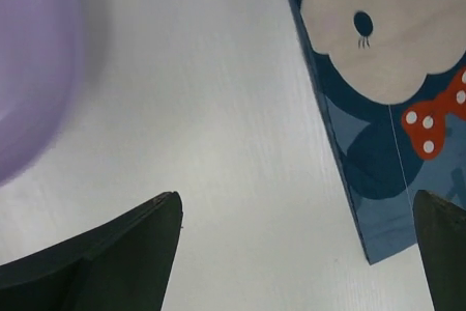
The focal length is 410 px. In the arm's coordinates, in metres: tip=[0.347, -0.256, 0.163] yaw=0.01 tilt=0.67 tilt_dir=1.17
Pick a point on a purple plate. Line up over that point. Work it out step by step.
Purple plate: pixel (20, 24)
Spot straight below the gripper: (236, 125)
Error right in the picture ≈ -0.122 m
Error up in the picture ≈ 0.068 m
Picture right, in the arm's axes = (cos(yaw), sin(yaw)) = (cos(0.01), sin(0.01)) = (1.000, 0.010)
Picture up, in the arm's axes = (-sin(yaw), cos(yaw)) = (-0.010, 1.000)
Move = error right · picture right + error up · picture up = -0.122 · (1.000, 0.010) + 0.068 · (-0.010, 1.000) = (-0.123, 0.067) m
Target = tip + move = (0.347, -0.256) + (-0.123, 0.067) = (0.224, -0.189) m
Length of the move = √((-0.123)² + 0.067²) = 0.140 m
Lined up already (within 0.02 m)? 0.140 ≥ 0.02, so no
